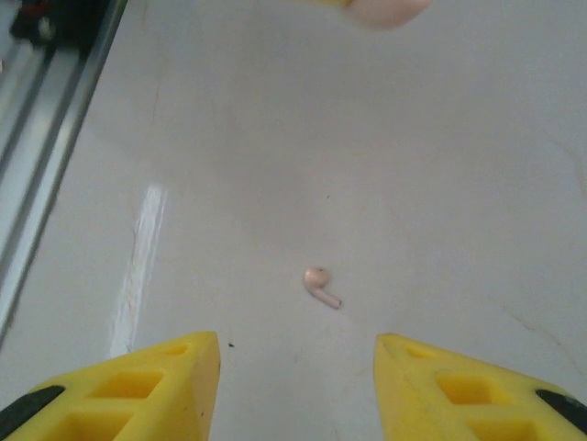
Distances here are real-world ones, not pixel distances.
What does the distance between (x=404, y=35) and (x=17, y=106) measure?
348 mm

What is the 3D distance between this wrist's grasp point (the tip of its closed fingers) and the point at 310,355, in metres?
0.150

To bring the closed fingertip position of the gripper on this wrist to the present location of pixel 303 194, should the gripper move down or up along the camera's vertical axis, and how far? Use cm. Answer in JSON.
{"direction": "up", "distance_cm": 5.4}

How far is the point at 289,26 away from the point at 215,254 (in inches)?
9.09

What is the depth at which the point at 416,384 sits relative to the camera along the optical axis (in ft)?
0.213

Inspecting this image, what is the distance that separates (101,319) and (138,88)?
19.3 centimetres

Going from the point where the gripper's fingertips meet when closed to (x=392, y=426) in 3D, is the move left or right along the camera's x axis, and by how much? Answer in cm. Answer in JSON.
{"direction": "right", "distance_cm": 2.1}

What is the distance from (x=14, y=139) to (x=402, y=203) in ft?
1.021

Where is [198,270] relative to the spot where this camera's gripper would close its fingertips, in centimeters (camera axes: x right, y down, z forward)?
(-6.6, 0.1, 15.8)

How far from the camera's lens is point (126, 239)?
25.9 cm

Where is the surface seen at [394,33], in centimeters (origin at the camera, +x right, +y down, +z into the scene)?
(9.9, -18.0, 34.5)

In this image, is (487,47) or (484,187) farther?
(487,47)

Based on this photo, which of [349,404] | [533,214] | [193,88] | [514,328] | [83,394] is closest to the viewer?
[83,394]

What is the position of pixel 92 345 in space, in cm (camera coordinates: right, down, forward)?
(-12.9, 8.1, 23.2)

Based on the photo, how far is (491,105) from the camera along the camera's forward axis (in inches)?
12.37

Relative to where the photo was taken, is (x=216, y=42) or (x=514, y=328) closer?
(x=514, y=328)

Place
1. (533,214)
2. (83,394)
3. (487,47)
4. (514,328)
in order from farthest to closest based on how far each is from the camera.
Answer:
(487,47) → (533,214) → (514,328) → (83,394)

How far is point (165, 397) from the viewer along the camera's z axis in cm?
6.1

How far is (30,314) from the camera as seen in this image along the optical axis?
238 millimetres

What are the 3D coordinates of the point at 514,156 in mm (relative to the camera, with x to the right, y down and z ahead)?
(184, -53, 295)

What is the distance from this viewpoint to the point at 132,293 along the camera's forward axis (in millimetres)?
245

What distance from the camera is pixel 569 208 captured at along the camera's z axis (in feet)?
0.917

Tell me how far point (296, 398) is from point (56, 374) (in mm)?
152

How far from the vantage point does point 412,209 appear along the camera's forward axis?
0.275m

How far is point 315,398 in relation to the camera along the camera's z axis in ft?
0.737

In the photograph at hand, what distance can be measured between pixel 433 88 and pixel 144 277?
0.935 ft

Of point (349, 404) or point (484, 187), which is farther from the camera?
point (484, 187)
